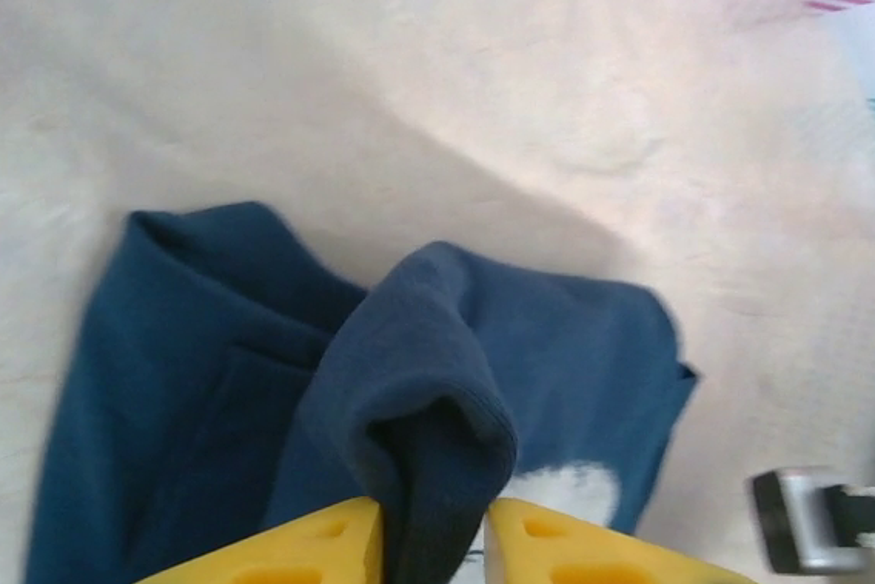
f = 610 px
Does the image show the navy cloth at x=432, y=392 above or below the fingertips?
above

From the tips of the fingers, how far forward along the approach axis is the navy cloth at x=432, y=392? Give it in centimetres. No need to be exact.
1 centimetre

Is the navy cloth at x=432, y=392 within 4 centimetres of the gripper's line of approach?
yes

